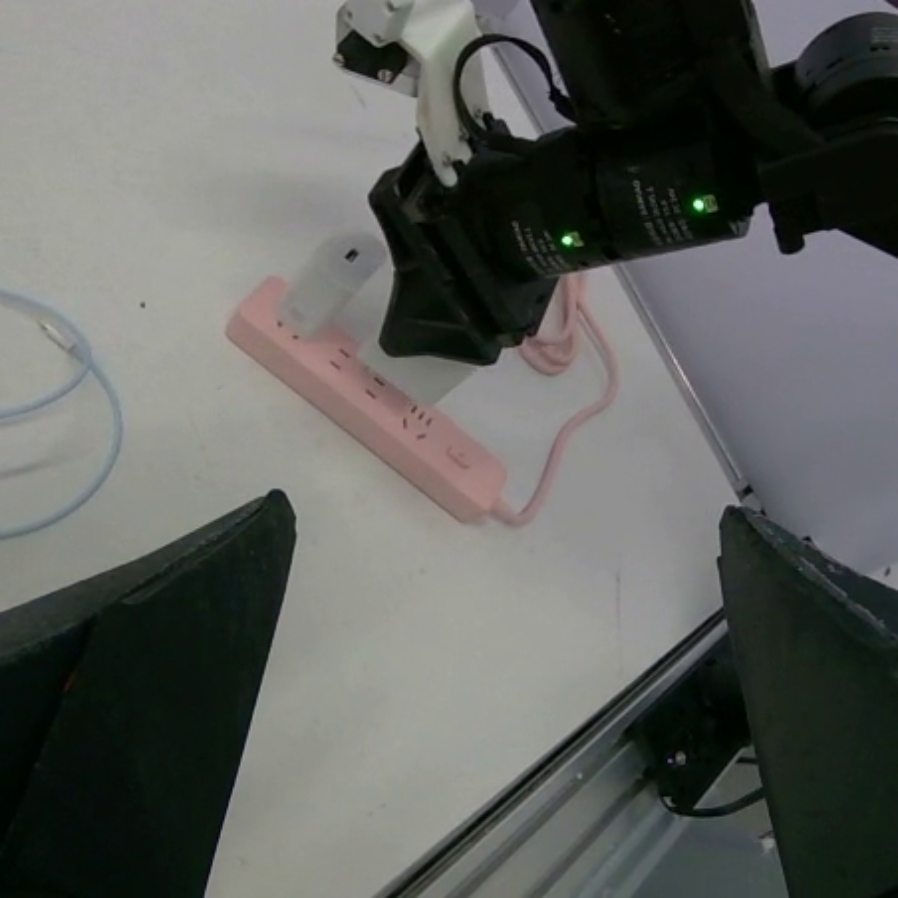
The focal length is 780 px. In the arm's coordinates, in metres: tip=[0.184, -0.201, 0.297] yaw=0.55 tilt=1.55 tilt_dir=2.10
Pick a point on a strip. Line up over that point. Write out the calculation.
Strip: at (378, 404)
Where the gripper would land: (72, 783)
Error right in the image ≈ 0.091 m
Error up in the image ≈ 0.233 m
Image right, in the arm's axes = (cos(yaw), sin(yaw)) = (cos(0.55), sin(0.55)) = (0.853, 0.523)
Image up, in the arm's axes = (-sin(yaw), cos(yaw)) = (-0.523, 0.853)
Move = error right * image right + error up * image up = 0.091 * (0.853, 0.523) + 0.233 * (-0.523, 0.853) = (-0.044, 0.246) m
Target = tip + move = (0.184, -0.201) + (-0.044, 0.246) = (0.140, 0.045) m
Distance to move = sqrt((-0.044)^2 + 0.246^2) = 0.250 m
Lined up before the move (within 0.02 m)? 0.250 >= 0.02, so no
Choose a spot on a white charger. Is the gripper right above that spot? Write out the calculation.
White charger: at (330, 279)
Where the gripper would land: (72, 783)
Error right in the image ≈ 0.023 m
Error up in the image ≈ 0.254 m
Image right, in the arm's axes = (cos(yaw), sin(yaw)) = (cos(0.55), sin(0.55)) = (0.853, 0.523)
Image up, in the arm's axes = (-sin(yaw), cos(yaw)) = (-0.523, 0.853)
Move = error right * image right + error up * image up = 0.023 * (0.853, 0.523) + 0.254 * (-0.523, 0.853) = (-0.113, 0.229) m
Target = tip + move = (0.184, -0.201) + (-0.113, 0.229) = (0.071, 0.028) m
Distance to move = sqrt((-0.113)^2 + 0.229^2) = 0.255 m
Lined up (within 0.02 m)? 0.255 >= 0.02, so no
